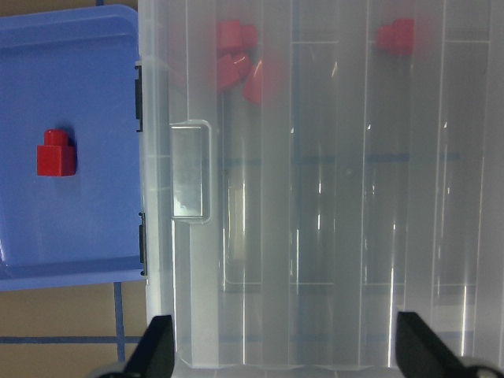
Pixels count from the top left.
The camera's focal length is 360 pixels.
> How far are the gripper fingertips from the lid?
40.1 centimeters
